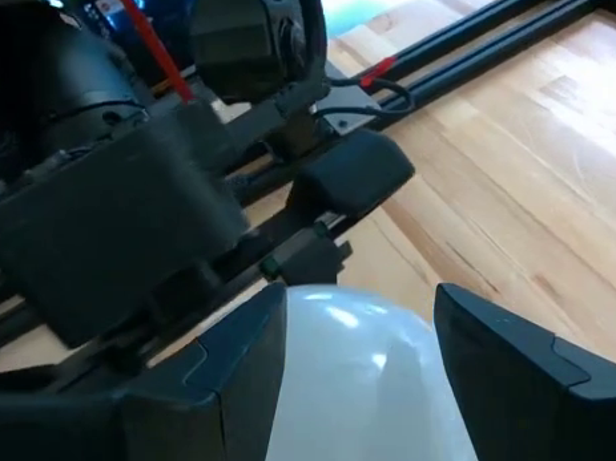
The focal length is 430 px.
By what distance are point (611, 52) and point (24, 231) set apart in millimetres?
516

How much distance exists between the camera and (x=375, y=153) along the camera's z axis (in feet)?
0.51

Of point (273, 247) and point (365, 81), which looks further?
point (365, 81)

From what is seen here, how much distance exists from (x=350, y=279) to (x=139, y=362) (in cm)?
22.3

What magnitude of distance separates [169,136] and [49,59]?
0.292 feet

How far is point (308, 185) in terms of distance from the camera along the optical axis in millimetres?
158

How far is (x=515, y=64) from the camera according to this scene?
44.2cm

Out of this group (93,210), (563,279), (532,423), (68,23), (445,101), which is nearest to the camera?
(532,423)

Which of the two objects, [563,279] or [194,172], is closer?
[194,172]

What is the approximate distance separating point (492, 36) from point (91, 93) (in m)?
0.46

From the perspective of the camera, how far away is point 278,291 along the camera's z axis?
3.97 inches

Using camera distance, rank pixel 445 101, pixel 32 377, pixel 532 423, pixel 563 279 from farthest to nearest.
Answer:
pixel 445 101, pixel 563 279, pixel 32 377, pixel 532 423

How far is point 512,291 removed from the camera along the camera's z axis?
0.31 m

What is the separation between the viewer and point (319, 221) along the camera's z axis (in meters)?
0.16

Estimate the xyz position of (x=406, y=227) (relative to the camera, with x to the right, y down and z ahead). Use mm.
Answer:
(84, -2, 365)

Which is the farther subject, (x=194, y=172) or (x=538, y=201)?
(x=538, y=201)

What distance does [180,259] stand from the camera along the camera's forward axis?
101 millimetres

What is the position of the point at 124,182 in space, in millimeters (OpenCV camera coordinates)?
(-39, -10, 96)

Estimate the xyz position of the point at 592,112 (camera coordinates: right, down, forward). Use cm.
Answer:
(26.0, -10.8, 37.8)

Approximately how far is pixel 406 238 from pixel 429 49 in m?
0.24

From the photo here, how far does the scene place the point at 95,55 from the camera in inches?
6.45

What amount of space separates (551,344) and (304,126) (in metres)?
0.36

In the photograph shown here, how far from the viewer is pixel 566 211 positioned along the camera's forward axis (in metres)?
0.33
